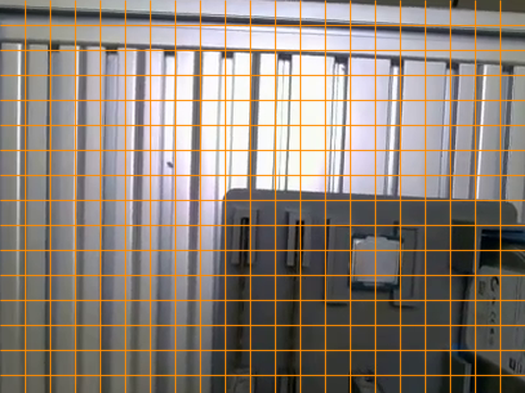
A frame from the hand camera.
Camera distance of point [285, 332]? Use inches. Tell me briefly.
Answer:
Close to 13.7 in.
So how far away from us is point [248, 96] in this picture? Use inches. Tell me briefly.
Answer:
Depth: 14.2 in.
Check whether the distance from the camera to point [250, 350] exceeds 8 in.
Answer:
Yes.
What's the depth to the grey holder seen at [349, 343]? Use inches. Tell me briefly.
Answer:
Around 13.7 in.
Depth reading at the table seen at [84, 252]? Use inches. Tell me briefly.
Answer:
Maybe 14.0 in.
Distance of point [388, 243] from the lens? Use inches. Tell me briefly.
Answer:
Point [388, 243] sits about 13.4 in away.
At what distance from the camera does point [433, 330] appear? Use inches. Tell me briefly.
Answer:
Roughly 13.8 in.
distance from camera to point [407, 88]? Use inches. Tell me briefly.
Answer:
Point [407, 88] sits about 14.3 in away.
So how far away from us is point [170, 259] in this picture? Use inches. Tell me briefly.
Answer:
14.1 in, roughly.
